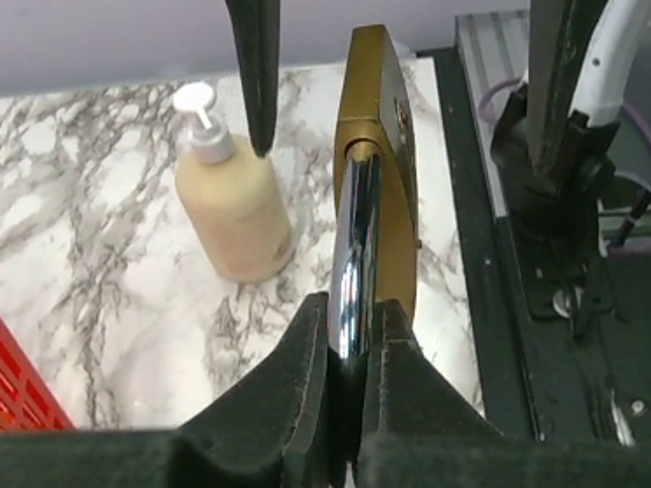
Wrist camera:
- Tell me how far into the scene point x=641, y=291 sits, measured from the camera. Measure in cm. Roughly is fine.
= 55
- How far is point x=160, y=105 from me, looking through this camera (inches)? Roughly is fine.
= 30
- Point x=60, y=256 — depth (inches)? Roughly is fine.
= 26
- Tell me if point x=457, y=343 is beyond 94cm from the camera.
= No.
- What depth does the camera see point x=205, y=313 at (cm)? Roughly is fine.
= 60
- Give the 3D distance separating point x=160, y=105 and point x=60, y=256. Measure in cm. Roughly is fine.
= 21
